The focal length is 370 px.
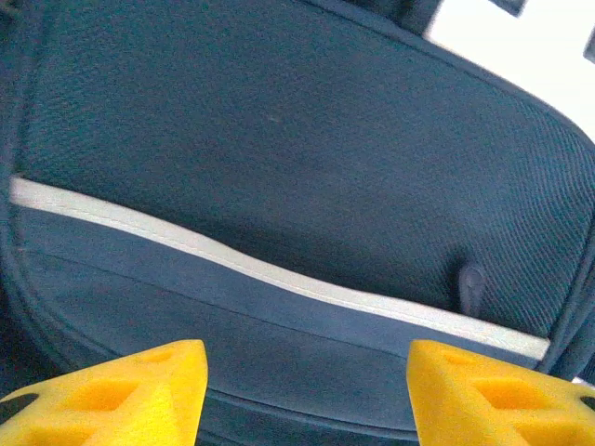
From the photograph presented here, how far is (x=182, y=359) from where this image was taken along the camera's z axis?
0.079 metres

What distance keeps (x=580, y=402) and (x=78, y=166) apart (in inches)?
6.27

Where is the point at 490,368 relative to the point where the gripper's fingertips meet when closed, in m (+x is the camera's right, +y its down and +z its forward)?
(0.037, -0.005, -0.020)

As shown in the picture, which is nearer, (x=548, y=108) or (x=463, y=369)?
(x=463, y=369)

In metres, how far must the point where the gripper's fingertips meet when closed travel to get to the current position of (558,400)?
0.053

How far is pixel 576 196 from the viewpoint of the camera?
6.47 inches

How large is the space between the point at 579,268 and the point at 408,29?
0.134 meters

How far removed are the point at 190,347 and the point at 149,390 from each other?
1.9cm

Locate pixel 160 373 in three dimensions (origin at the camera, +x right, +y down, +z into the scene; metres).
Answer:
(-0.027, 0.030, 0.072)

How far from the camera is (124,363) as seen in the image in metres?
0.076

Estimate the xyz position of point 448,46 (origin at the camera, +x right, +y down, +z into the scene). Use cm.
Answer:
(6.4, -7.4, 15.2)

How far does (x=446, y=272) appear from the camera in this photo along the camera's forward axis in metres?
0.160

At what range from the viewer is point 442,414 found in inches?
2.83

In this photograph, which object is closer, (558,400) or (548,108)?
(558,400)

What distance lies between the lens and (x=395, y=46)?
146mm

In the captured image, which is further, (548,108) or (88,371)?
(548,108)

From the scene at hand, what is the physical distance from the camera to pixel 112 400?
0.234 ft

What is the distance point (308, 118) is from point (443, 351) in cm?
9.9

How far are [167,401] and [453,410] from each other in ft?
0.178

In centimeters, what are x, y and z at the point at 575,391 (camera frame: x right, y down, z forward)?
(5.0, 3.0, 6.5)

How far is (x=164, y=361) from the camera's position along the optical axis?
7.8cm

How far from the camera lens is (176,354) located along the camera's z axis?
8.1 cm

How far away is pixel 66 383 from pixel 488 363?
3.29 inches

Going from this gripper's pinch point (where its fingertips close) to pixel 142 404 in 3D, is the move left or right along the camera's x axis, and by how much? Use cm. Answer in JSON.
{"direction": "left", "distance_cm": 2.8}

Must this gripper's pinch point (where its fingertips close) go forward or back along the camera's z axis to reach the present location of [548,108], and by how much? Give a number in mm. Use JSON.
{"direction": "forward", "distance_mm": 65}
